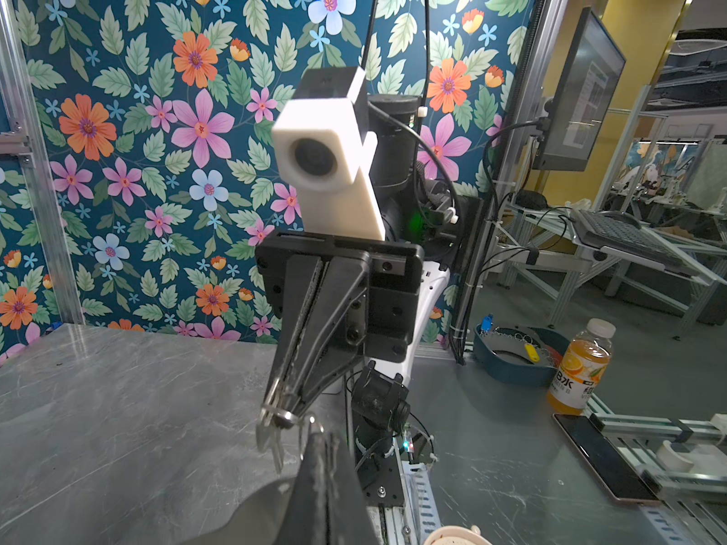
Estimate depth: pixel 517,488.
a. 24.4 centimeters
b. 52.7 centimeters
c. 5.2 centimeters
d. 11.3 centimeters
b.
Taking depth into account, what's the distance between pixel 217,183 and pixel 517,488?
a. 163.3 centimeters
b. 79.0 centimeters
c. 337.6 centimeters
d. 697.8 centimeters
b.
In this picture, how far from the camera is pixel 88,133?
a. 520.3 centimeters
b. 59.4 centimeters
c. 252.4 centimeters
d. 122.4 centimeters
b.
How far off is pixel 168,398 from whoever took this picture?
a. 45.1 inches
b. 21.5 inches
b.
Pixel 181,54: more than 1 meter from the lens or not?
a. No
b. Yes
a.
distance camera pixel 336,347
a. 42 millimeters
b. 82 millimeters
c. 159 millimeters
c.
